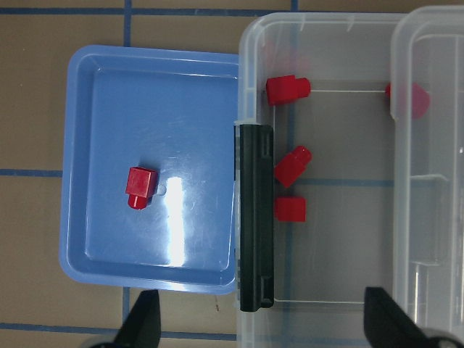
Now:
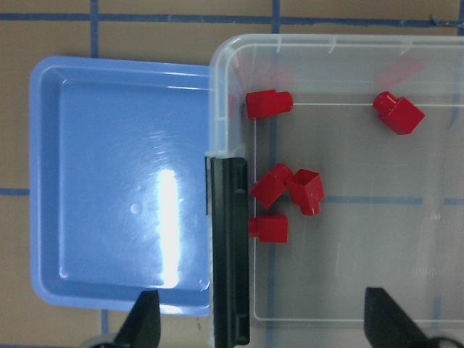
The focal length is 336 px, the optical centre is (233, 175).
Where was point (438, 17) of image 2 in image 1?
out of view
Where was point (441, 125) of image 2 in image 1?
out of view
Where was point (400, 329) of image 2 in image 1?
on the gripper
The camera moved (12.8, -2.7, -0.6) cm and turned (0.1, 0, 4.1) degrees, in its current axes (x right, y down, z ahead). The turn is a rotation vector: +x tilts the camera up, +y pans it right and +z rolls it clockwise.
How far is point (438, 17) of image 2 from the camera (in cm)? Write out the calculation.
Same point in image 1: out of view, so can't triangulate
Depth ≈ 44.3 cm
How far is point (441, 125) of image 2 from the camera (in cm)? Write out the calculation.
Same point in image 1: out of view, so can't triangulate
Depth ≈ 44.9 cm
